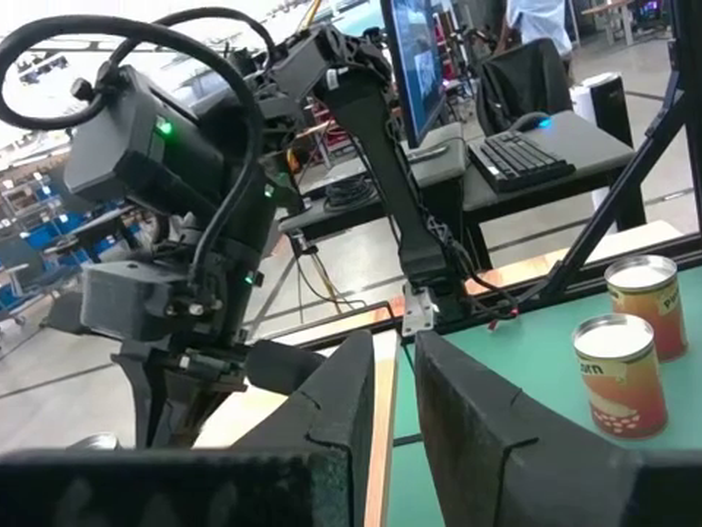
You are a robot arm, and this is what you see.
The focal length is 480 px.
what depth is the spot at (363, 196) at About 111.4 cm.
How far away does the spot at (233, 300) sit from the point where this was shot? 30.2 cm from the camera.
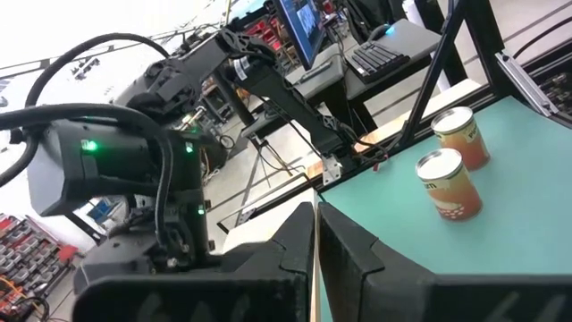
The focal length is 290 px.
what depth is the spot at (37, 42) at About 304.8 cm.
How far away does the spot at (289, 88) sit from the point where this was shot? 54.1 cm from the camera.
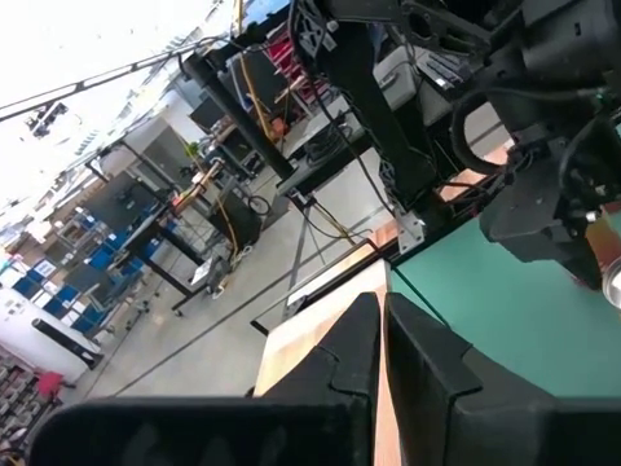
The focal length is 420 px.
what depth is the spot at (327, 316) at About 49.8 cm.
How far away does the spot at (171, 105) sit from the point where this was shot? 514.6 cm from the camera.
